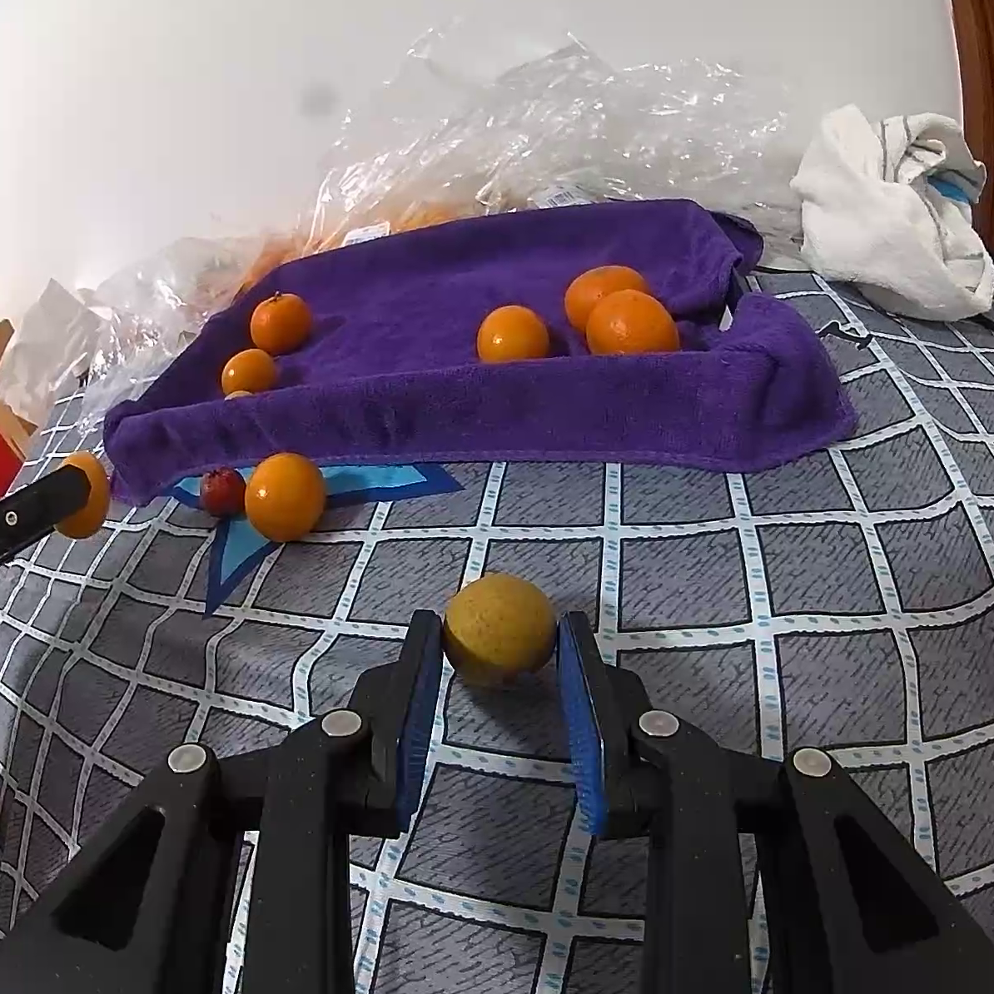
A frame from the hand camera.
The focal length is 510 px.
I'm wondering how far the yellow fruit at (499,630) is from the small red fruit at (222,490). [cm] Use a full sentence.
The real-world distance between the small red fruit at (222,490) and the yellow fruit at (499,630) is approximately 15.5 cm.
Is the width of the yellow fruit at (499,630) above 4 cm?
nope
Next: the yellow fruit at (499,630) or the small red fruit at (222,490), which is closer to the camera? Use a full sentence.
Depth-wise, of the yellow fruit at (499,630) and the small red fruit at (222,490), the nearer is the yellow fruit.
